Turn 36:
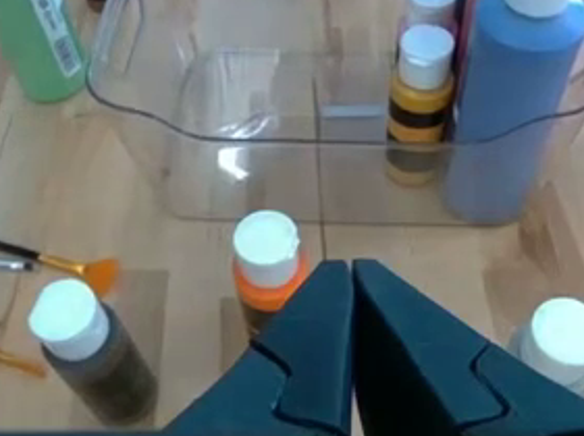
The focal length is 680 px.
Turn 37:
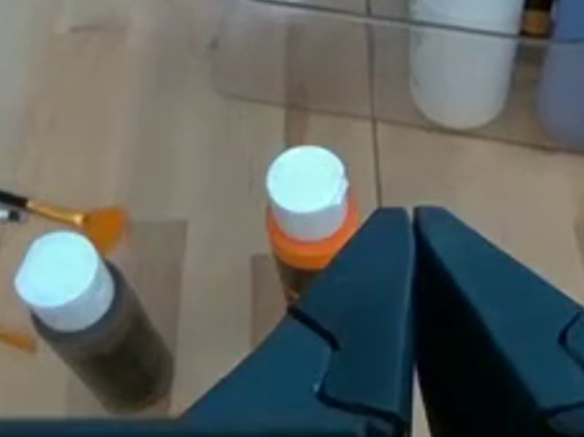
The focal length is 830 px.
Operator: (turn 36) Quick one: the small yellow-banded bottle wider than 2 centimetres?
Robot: Yes
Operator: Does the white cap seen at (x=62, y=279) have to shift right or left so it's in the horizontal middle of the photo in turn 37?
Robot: Right
